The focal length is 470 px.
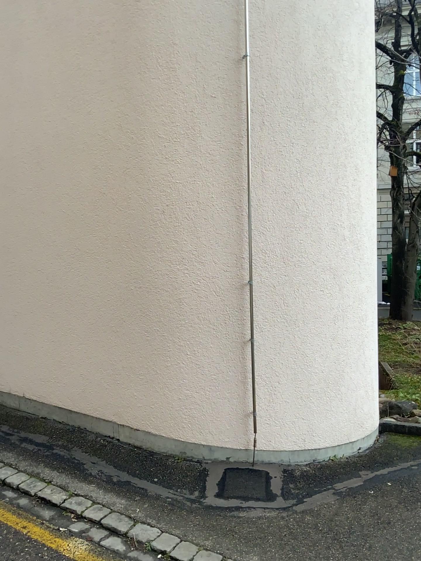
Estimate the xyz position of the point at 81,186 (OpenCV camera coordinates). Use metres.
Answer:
(-0.99, -0.68, 3.58)

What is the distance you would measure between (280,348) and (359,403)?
3.15ft

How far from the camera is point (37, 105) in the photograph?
148 inches

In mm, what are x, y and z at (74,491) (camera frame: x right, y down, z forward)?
(-864, 1387, 2986)

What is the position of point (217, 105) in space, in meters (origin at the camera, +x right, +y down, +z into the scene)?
(0.05, -1.14, 3.14)

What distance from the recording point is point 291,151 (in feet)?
10.7

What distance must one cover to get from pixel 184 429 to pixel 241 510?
0.76 metres

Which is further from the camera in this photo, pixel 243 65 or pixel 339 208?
pixel 339 208

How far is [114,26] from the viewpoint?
3299mm

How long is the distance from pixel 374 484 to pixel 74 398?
7.66ft

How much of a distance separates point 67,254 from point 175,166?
117 cm

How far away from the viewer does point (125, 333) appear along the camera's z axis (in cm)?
348

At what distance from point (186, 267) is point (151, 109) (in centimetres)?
112

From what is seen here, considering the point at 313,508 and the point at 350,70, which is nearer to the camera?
the point at 313,508

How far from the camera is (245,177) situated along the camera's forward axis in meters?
3.16

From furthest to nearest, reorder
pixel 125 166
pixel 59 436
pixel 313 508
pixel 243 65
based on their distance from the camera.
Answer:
pixel 59 436 > pixel 125 166 > pixel 243 65 > pixel 313 508

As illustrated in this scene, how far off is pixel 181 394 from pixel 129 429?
1.84 ft

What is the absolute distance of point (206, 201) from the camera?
10.5 ft

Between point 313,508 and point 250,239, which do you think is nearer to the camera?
point 313,508

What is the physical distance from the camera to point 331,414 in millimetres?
3518

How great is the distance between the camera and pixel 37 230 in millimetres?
3877

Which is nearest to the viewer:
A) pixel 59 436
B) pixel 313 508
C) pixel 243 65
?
pixel 313 508

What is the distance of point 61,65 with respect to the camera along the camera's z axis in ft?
11.8
